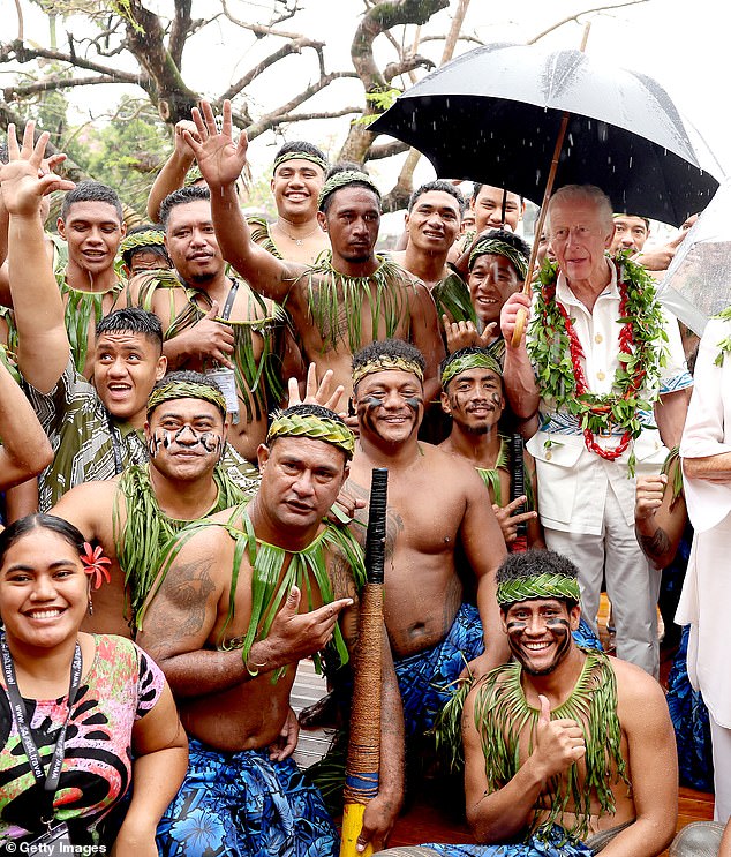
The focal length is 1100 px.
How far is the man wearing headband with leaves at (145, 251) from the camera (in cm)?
538.7
